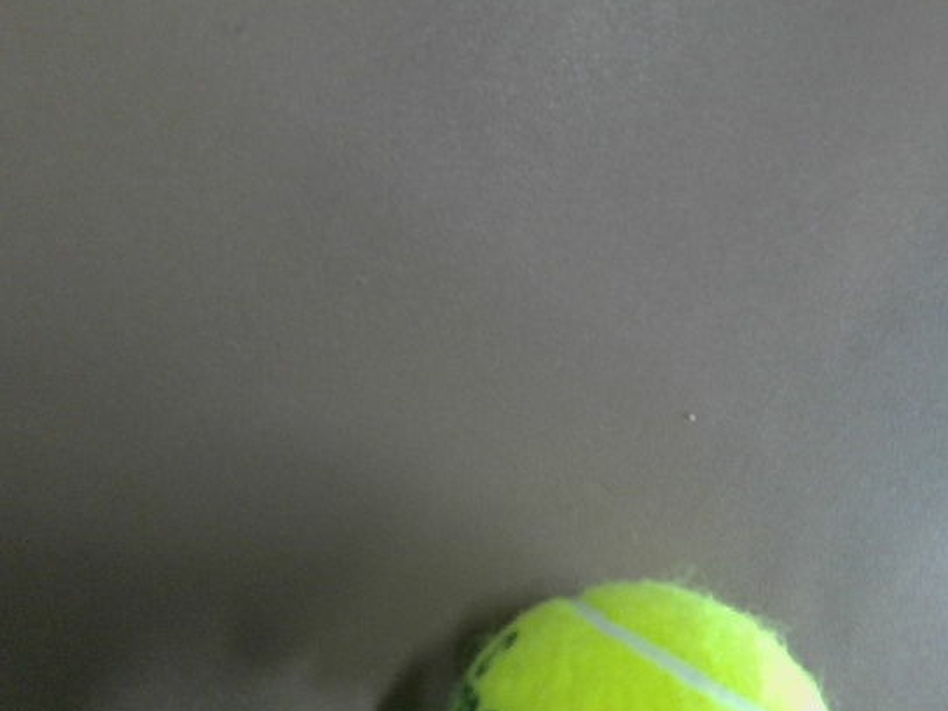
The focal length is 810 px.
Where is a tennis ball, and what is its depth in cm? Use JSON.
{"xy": [631, 685], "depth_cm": 11.4}
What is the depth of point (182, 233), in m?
0.140
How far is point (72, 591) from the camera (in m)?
0.142
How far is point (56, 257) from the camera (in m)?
0.136
